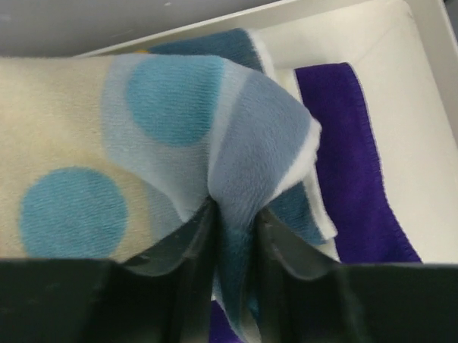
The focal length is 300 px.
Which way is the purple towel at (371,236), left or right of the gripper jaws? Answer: Right
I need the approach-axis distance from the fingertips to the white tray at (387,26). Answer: 12.0 cm
